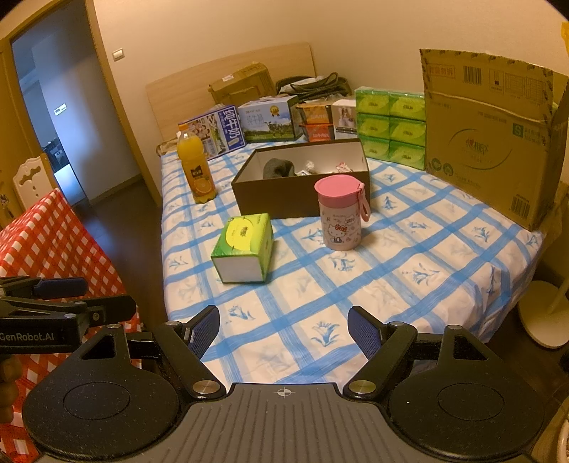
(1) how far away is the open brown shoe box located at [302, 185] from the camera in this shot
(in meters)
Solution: 0.618 meters
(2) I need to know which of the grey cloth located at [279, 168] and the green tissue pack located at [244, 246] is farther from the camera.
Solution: the grey cloth
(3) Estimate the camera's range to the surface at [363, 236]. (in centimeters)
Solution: 58.2 centimeters
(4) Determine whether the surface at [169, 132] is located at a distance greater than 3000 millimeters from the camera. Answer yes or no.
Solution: no
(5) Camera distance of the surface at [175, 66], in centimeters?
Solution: 151.4 centimeters
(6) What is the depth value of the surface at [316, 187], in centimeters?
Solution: 52.1 centimeters
